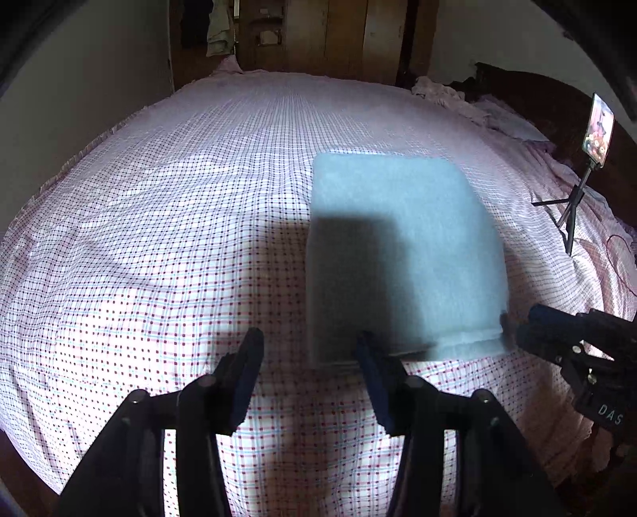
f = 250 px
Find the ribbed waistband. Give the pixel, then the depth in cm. This photo doesn't show any ribbed waistband.
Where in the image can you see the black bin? I can't see the black bin here.
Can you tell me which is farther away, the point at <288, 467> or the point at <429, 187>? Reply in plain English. The point at <429, 187> is farther.
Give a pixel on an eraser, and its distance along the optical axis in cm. I can't tell, because I don't see any eraser.
